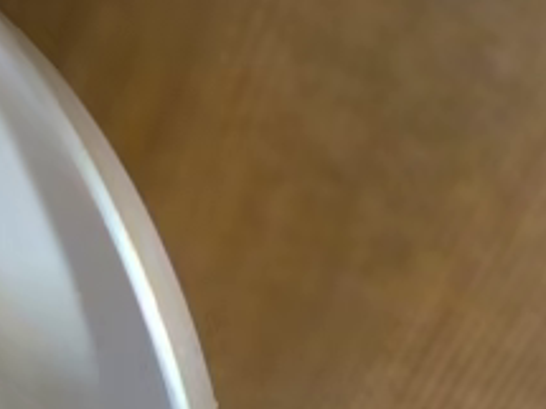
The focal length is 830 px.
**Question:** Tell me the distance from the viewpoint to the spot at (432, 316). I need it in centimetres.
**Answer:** 15.6

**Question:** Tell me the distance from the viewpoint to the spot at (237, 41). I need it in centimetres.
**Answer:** 15.0

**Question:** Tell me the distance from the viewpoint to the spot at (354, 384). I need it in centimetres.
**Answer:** 16.3

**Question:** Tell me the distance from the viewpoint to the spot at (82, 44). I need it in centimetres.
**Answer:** 15.6

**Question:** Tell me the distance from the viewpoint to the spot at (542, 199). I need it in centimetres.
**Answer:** 14.6

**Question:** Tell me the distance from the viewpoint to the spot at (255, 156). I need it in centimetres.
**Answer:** 15.5

